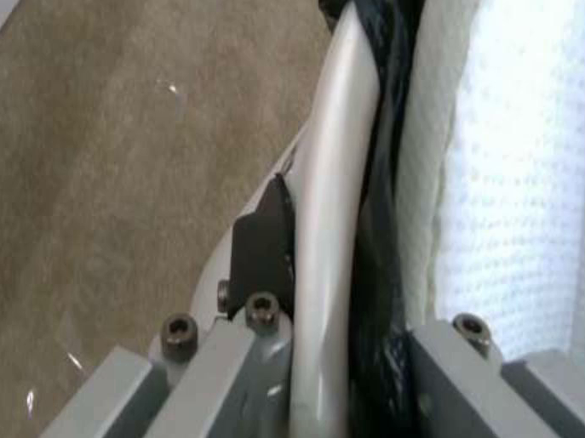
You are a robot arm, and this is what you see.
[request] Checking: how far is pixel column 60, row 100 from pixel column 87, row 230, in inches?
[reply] Roughly 5.6 in.
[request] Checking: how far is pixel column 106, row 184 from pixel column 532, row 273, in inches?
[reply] Roughly 19.0 in.
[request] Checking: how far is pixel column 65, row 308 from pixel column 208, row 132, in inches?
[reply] Roughly 10.6 in.
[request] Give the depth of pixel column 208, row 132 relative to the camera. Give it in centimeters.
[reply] 61.0 cm.
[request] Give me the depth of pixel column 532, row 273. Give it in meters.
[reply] The camera is 0.154 m from pixel column 532, row 273.
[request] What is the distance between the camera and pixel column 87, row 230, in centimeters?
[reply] The camera is 48.4 cm from pixel column 87, row 230.
